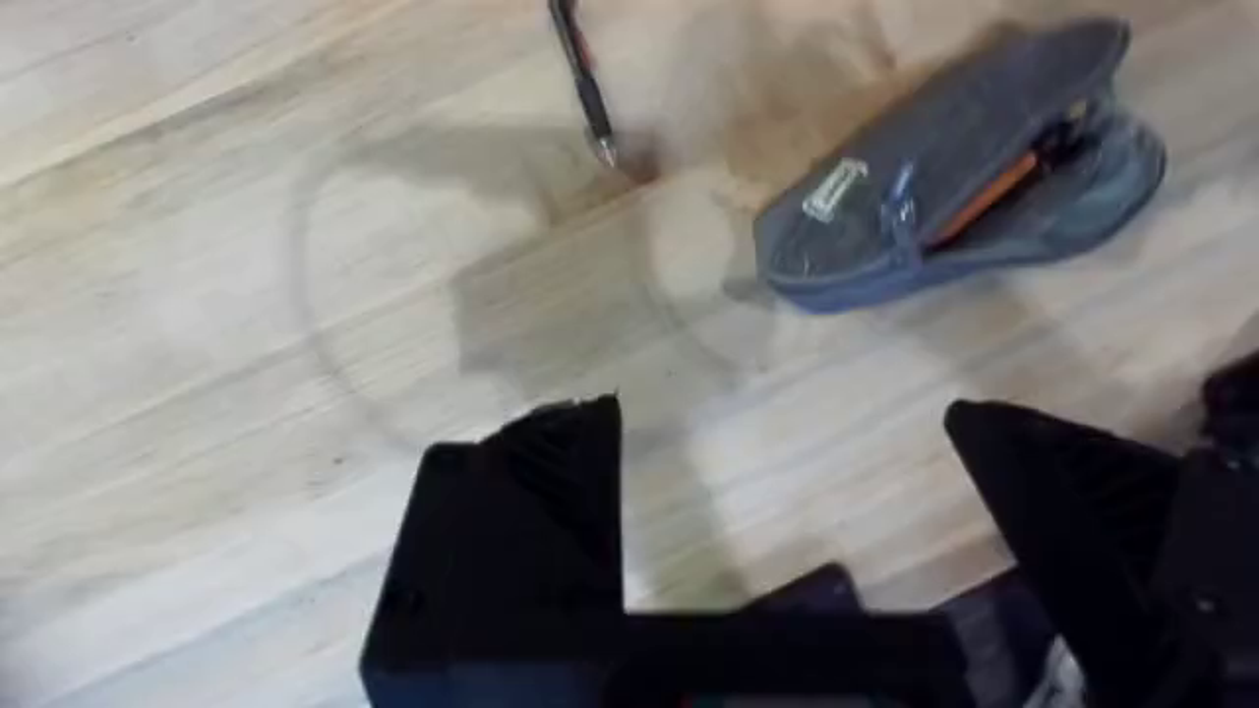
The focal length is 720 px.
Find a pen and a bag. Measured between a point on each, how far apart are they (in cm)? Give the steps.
Pen: at (585, 89), depth: about 41.1 cm
Bag: at (964, 179), depth: about 38.1 cm
Difference across the image: about 21.2 cm
Depth difference = 41.1 - 38.1 = 3.0 cm
Straight-line distance = sqrt(difference across the image^2 + depth difference^2) = sqrt(21.2^2 + 3.0^2) = 21.4 cm
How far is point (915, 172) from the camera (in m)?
0.395
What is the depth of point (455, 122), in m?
0.410
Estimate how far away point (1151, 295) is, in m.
0.503
